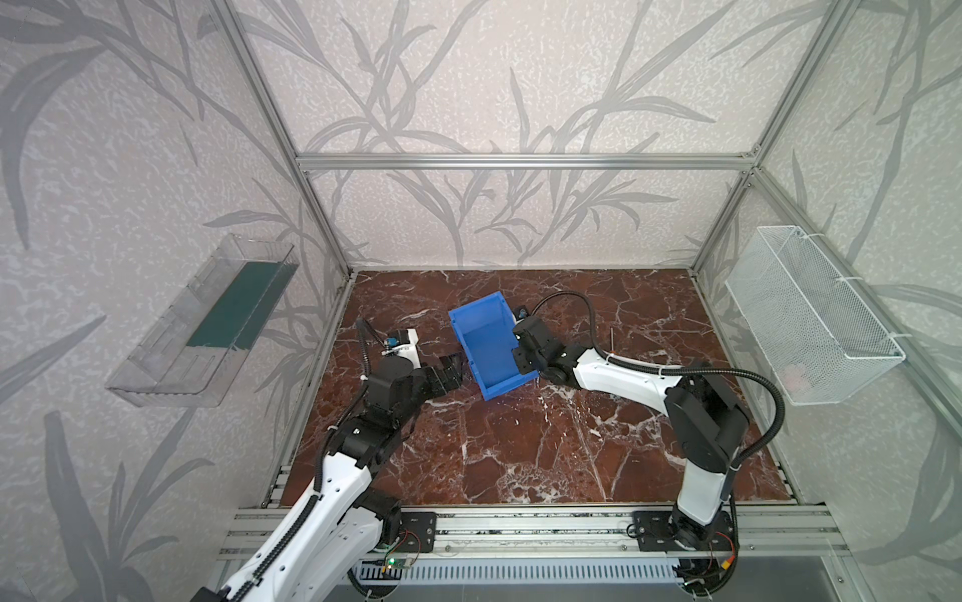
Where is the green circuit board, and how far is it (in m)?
(400, 563), 0.715 m
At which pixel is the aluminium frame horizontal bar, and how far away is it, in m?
(720, 161), 0.956 m
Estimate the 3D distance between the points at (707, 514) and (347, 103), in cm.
111.6
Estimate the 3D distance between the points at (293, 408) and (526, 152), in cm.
91.6
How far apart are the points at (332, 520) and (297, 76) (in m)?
0.89
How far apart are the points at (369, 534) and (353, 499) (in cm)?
13.6
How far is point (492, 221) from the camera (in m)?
1.14
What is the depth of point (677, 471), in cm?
83.5
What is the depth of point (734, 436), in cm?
49.8
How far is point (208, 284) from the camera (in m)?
0.71
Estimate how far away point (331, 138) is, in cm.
93.3
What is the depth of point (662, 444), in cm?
87.3
